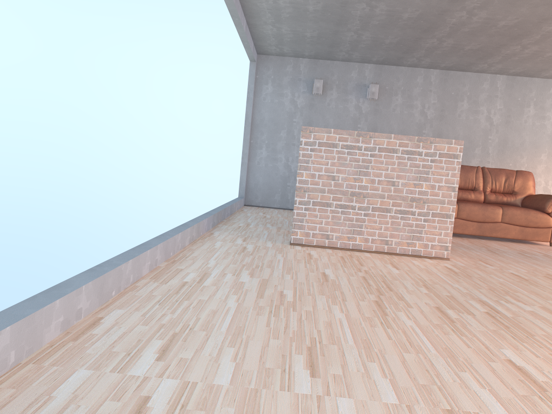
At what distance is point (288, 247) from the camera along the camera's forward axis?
4.12 metres

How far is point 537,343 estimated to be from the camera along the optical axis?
2145 mm

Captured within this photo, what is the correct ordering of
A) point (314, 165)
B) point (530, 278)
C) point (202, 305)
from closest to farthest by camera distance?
point (202, 305), point (530, 278), point (314, 165)

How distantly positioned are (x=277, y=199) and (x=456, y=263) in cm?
416

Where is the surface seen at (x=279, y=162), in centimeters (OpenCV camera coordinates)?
(6, -73, 786)

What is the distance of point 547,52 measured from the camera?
6162mm

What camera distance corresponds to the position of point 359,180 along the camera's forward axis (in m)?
4.21

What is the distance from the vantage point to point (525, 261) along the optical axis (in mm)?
4576

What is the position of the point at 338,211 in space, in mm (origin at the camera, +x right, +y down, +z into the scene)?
(556, 36, 4233)

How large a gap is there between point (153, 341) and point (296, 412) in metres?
0.66

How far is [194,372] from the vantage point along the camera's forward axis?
1.53 meters

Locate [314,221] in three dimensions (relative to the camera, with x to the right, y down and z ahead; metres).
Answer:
(0.34, 0.13, 4.25)

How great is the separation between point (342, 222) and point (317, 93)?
13.1 feet

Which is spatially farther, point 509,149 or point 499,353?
point 509,149

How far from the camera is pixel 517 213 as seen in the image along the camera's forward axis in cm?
604

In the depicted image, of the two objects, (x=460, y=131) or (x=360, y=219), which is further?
(x=460, y=131)

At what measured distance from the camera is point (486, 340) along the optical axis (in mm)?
2111

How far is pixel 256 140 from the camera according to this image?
25.8 ft

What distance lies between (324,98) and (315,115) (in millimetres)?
308

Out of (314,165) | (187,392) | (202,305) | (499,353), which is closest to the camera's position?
(187,392)

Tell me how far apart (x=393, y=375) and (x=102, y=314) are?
1.19 meters

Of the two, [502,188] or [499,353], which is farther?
[502,188]

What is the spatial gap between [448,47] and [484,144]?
81.4 inches
